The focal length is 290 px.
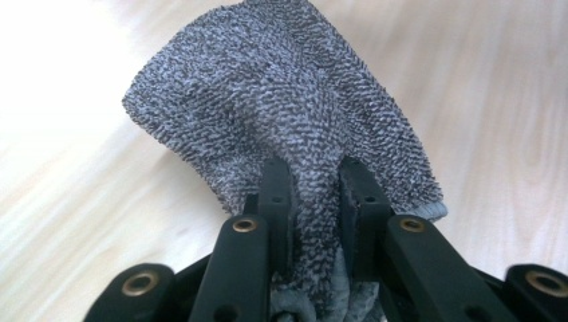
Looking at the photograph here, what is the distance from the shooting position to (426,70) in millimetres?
212

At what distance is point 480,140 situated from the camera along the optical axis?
0.611 ft

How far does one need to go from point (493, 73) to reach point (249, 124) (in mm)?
213

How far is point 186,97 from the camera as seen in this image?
10.1cm

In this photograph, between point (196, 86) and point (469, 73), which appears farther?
point (469, 73)

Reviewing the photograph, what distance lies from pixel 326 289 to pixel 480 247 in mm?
119

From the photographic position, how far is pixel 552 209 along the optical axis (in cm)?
16.7

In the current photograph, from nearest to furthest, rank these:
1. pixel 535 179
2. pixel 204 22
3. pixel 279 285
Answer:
1. pixel 279 285
2. pixel 204 22
3. pixel 535 179

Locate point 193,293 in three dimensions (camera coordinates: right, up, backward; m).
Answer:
(-0.020, -0.029, -0.065)

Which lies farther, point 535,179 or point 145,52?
point 145,52

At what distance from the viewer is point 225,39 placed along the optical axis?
100mm

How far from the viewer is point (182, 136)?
0.100 metres

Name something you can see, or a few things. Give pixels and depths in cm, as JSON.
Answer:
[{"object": "grey terry cloth", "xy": [288, 128], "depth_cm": 8.7}]

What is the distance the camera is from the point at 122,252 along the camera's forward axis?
143mm

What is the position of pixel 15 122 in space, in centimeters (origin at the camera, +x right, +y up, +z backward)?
(-16.1, 2.3, -17.3)

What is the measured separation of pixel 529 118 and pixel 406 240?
200 mm

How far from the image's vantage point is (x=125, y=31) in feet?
0.698

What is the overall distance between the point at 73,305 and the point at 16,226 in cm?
5.3
